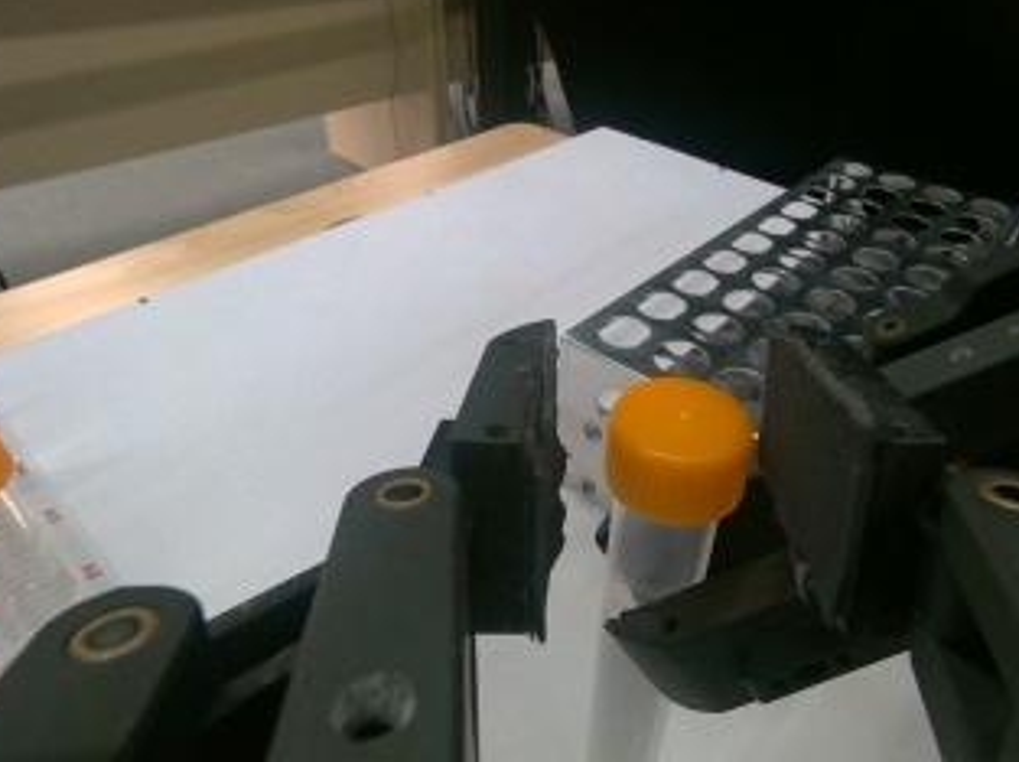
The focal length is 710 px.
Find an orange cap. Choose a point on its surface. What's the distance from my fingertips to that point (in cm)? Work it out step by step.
Where the fingertips would meet: at (651, 383), depth ≈ 11.2 cm
Orange cap: at (678, 460), depth ≈ 9.5 cm
Forward = object depth - fingertip depth = 9.5 - 11.2 = -1.7 cm
Right of the fingertips ≈ 0.2 cm
Down from the fingertips ≈ 1.0 cm
Straight-line distance = √(forward² + right² + down²) = √((-1.7)² + 0.2² + 1.0²) = 2.0 cm
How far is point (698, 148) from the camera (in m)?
1.307
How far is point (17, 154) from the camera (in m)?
1.226
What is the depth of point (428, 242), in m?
0.449
